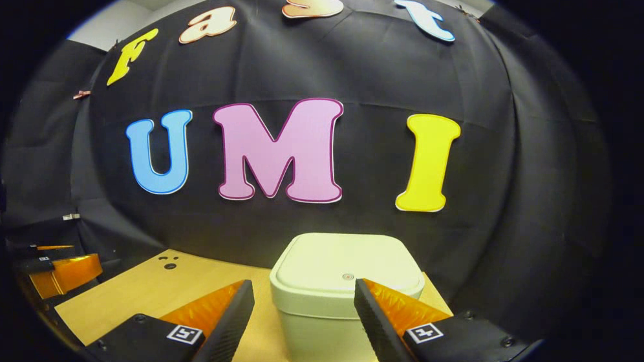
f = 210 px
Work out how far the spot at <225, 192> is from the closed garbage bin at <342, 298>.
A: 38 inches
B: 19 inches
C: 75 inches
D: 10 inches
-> B: 19 inches
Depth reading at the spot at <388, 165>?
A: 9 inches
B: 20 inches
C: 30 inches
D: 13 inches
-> B: 20 inches
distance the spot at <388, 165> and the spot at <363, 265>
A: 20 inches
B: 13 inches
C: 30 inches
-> B: 13 inches
